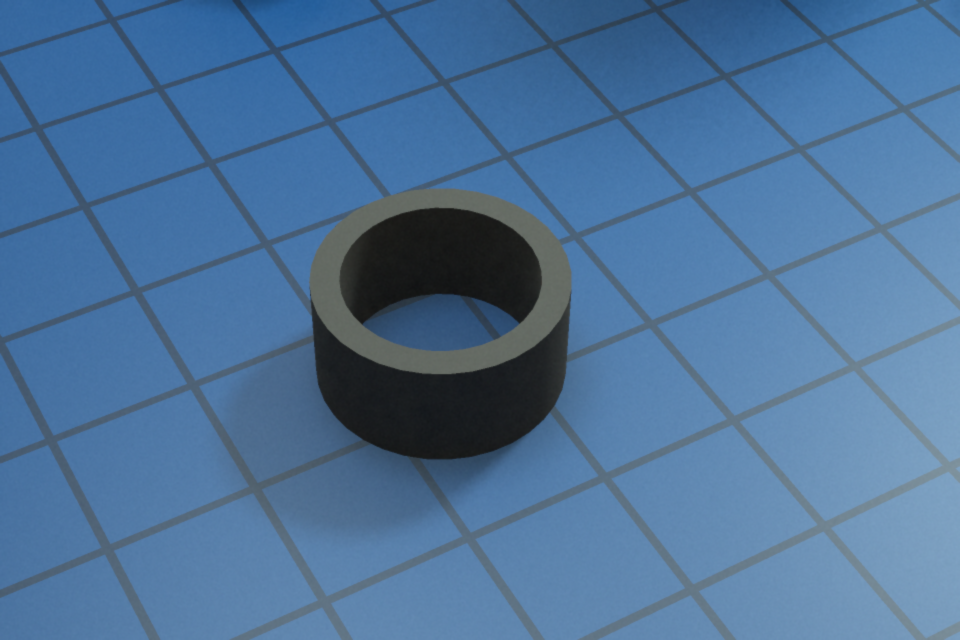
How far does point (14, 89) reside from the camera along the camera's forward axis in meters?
0.842

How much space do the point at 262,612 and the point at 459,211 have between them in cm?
17.6

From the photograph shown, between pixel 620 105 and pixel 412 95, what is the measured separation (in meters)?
0.095

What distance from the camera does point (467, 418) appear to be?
68.0 centimetres

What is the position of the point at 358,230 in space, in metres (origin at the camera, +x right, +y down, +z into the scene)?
(-0.047, -0.034, 0.711)

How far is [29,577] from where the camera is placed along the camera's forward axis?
656 mm

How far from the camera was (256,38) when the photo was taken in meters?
0.870

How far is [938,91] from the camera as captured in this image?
849 mm

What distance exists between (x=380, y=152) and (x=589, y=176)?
93 mm

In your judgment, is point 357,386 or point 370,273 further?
point 370,273

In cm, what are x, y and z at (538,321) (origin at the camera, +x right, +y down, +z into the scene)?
(2.1, 0.1, 67.9)

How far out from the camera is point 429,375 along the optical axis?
0.661m

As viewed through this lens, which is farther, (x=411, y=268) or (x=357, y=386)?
(x=411, y=268)

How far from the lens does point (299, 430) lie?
2.312 feet

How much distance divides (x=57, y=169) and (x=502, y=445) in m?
0.247

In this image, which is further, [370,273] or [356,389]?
[370,273]

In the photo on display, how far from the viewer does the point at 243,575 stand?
2.158ft

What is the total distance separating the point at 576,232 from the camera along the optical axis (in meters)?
0.782

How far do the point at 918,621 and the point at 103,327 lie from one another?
0.334m

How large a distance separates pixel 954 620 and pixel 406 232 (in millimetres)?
252

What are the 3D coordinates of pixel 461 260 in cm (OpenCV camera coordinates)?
(-0.7, -2.4, 74.0)
